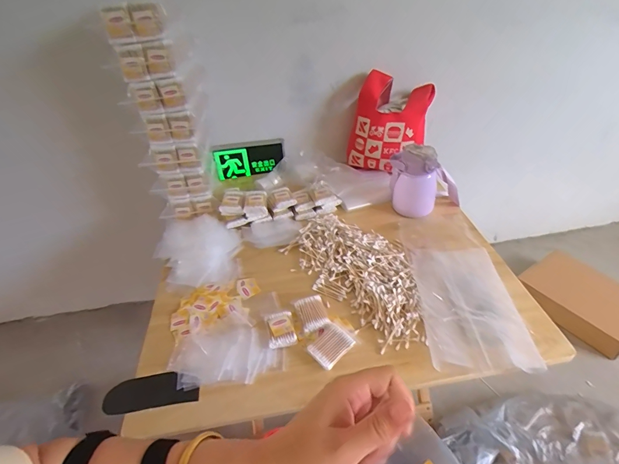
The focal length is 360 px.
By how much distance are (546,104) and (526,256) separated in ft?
1.921

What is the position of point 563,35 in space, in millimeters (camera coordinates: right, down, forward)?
(871, -672, 1229)

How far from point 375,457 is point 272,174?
2.770ft

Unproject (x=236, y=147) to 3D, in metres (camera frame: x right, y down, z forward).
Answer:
(-0.214, -0.248, 1.058)

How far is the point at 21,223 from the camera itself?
857 millimetres

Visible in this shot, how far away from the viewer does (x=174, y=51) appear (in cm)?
76.0

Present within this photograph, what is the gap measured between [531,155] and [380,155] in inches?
29.77

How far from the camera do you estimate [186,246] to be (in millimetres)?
858

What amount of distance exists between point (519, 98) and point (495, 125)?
0.122 m

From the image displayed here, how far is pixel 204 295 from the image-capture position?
764 mm

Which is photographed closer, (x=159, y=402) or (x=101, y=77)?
(x=159, y=402)

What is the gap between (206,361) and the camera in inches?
25.23

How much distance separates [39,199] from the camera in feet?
2.641

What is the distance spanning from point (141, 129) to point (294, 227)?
424 millimetres

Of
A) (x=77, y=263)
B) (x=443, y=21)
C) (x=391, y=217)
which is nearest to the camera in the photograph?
(x=391, y=217)

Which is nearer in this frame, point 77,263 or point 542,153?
point 77,263

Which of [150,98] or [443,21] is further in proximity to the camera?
[443,21]

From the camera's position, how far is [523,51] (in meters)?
1.254

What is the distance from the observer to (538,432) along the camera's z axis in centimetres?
86.9

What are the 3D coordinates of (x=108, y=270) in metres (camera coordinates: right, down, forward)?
(-0.621, 0.119, 1.107)

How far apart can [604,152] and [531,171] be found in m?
0.257

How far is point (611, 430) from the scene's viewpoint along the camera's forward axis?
33.65 inches

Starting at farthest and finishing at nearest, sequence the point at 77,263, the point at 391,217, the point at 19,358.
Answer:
the point at 19,358 → the point at 77,263 → the point at 391,217
